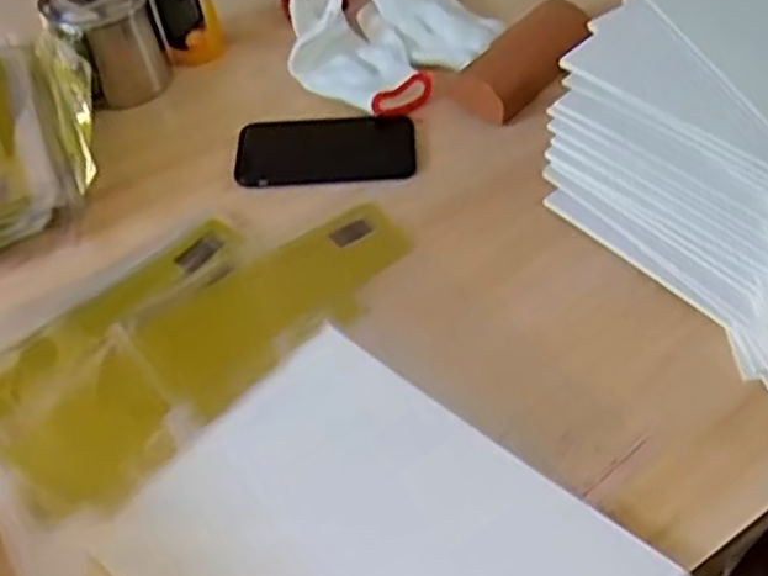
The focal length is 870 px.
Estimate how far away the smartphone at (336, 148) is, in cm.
77.0
